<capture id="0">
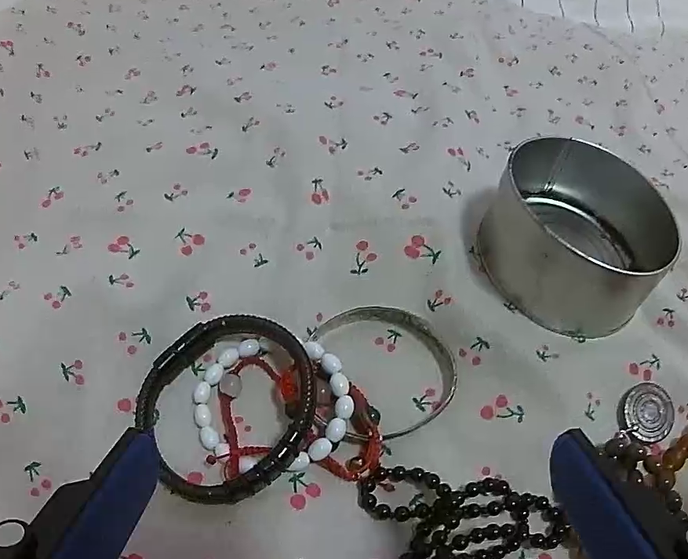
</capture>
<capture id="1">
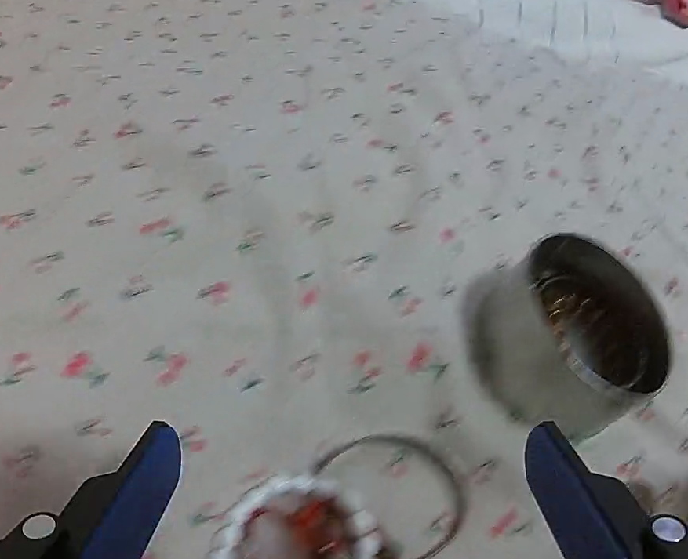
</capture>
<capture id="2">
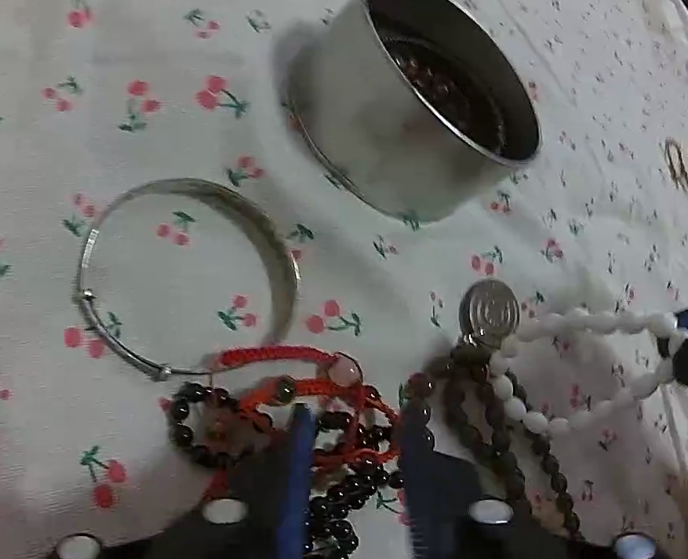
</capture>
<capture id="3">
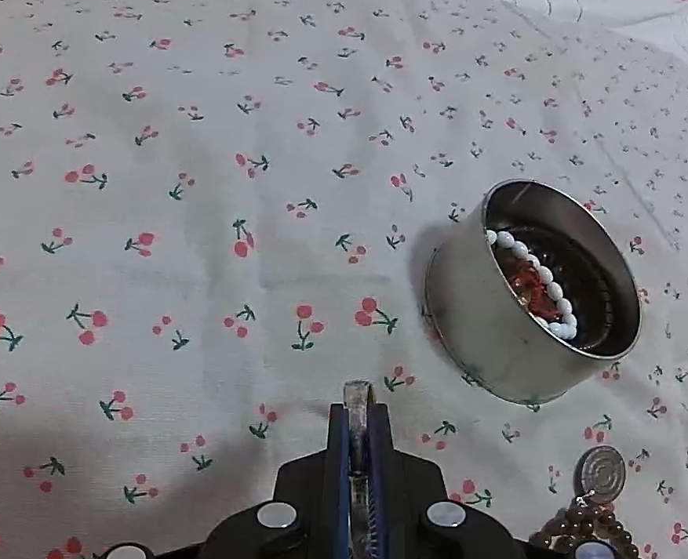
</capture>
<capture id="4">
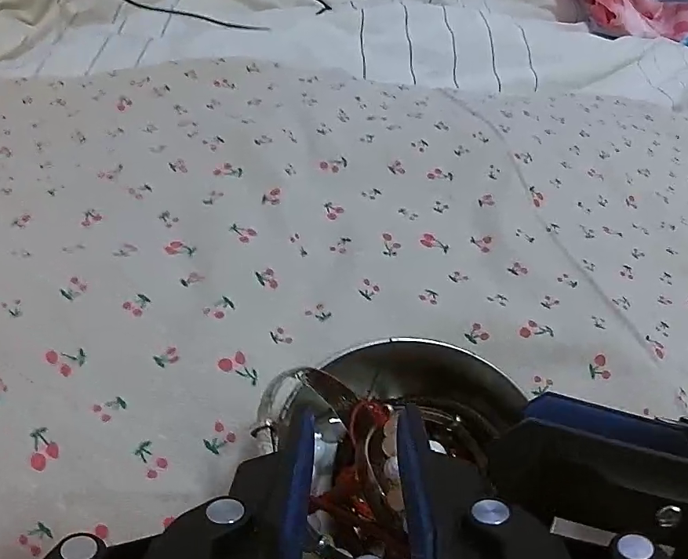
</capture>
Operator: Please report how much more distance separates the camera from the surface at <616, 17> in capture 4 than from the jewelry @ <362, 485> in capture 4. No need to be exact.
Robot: The gap is 53 centimeters.
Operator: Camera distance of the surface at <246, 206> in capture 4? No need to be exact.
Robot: I'd estimate 27 centimeters.
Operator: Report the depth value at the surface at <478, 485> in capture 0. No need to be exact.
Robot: Roughly 17 centimeters from the viewpoint.
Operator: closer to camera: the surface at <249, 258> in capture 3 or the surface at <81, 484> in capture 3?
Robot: the surface at <81, 484> in capture 3
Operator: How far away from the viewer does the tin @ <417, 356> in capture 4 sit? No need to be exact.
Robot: Roughly 18 centimeters from the viewpoint.
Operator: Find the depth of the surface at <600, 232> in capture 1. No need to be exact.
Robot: It's about 31 centimeters away.
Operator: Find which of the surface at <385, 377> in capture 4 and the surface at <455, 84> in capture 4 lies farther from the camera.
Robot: Probably the surface at <455, 84> in capture 4.
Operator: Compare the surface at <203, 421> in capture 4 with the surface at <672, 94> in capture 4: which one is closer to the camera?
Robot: Closer: the surface at <203, 421> in capture 4
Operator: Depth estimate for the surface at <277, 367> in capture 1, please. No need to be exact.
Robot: It's 20 centimeters away.
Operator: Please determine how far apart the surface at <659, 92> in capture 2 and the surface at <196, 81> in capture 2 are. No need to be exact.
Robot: I get 58 centimeters.
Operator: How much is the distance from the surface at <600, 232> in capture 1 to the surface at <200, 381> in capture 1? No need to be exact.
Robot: About 29 centimeters.
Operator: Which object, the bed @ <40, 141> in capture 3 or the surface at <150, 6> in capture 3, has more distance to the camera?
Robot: The surface at <150, 6> in capture 3 is further.
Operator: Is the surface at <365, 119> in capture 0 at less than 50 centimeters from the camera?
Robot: Yes
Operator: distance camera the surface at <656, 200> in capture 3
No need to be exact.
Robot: I'd estimate 34 centimeters.
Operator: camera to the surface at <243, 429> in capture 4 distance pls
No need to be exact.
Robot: It's about 18 centimeters away.
